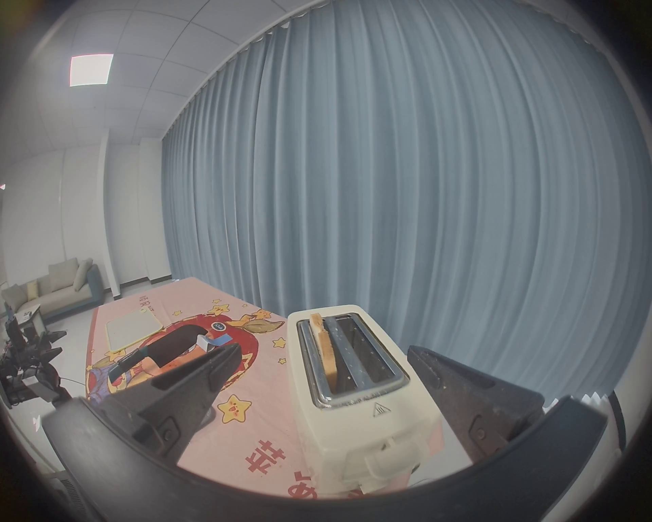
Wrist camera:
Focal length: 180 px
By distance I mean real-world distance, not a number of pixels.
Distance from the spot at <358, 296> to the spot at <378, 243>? ~311 millimetres
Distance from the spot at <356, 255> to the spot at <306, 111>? ~871 millimetres
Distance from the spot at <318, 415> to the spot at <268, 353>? ~308 millimetres
